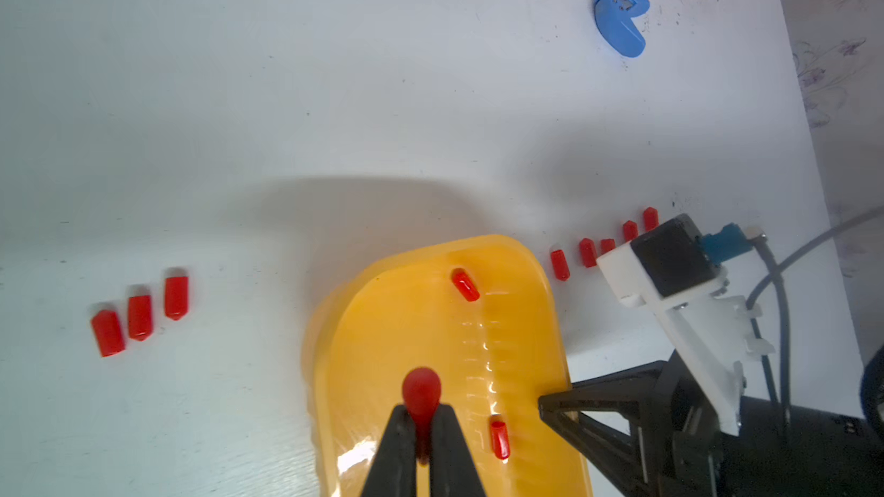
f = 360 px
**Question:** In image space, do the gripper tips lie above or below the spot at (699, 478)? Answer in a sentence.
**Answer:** In the picture, the gripper tips are above the spot at (699, 478).

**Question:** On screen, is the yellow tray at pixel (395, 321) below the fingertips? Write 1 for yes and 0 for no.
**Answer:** 0.

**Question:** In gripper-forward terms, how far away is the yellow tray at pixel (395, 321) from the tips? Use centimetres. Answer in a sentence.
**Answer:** Looking down the gripper's axis, the fingertips are behind the yellow tray at pixel (395, 321) by 13.6 cm.

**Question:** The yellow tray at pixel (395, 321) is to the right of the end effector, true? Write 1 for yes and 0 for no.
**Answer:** 0

